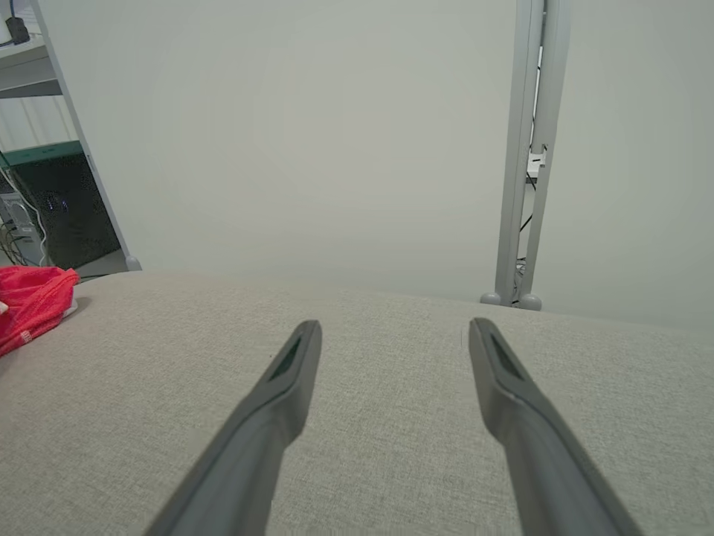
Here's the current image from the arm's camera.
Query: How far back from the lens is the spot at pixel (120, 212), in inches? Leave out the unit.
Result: 40.1
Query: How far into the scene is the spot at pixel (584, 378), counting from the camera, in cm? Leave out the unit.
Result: 26.2
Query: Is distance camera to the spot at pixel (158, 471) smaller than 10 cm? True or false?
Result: false
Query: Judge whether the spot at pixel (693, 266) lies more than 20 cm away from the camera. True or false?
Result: true
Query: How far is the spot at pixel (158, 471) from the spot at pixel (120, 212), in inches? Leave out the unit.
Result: 38.1
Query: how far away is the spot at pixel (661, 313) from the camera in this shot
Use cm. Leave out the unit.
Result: 56.6
